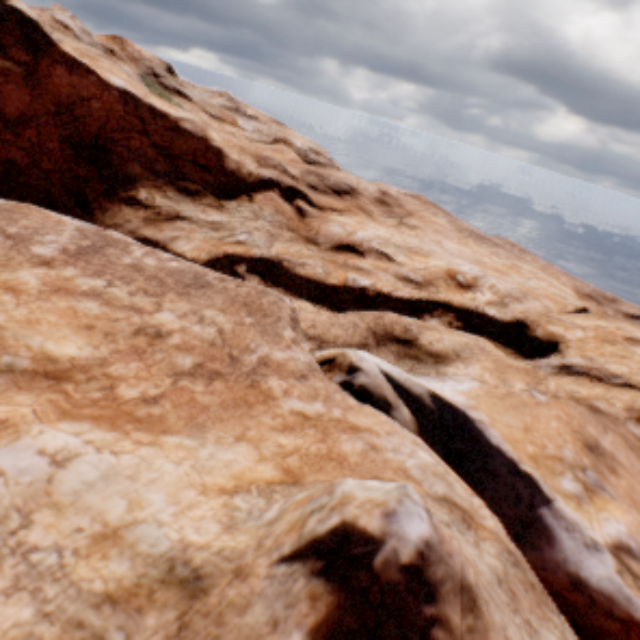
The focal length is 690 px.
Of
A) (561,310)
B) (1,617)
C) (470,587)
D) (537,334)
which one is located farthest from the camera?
(561,310)

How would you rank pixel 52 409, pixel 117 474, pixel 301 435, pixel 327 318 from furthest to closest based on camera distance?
pixel 327 318 → pixel 301 435 → pixel 52 409 → pixel 117 474

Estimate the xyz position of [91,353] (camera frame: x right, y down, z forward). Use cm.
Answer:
(-587, 76, 1779)

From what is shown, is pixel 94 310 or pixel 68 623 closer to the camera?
pixel 68 623

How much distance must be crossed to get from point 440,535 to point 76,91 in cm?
2964

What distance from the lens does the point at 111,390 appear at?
16925 millimetres

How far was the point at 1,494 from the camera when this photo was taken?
1332 cm

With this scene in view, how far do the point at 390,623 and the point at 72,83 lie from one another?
101 feet

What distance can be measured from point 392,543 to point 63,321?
10866mm

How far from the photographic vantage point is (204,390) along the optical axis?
17860 mm

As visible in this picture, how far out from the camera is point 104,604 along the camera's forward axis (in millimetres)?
11872

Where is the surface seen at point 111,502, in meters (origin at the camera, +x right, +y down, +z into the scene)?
(-4.02, 3.36, 13.81)

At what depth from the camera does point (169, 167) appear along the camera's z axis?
122 ft

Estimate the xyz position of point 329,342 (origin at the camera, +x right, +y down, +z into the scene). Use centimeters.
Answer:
(27, 59, 2399)

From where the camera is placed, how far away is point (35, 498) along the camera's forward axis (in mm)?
13476

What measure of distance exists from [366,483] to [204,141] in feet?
94.3

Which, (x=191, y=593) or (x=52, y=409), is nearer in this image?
(x=191, y=593)

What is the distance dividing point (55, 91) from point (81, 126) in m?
2.17

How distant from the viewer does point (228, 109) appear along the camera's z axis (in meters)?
55.5

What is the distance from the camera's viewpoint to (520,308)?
34.5m

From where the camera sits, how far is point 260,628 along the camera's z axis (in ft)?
38.3

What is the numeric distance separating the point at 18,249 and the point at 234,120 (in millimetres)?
37365

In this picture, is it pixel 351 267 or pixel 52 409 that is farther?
pixel 351 267
